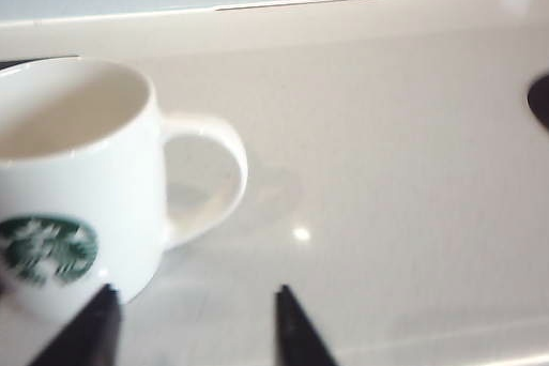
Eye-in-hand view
Determine if the end effector, advanced 20 centimetres along its pointing direction, would still be short of the mug near [58, 182].
nope
How far laterally do the gripper fingers have to travel to be aligned with the mug near [58, 182]?
left: 5.6 centimetres
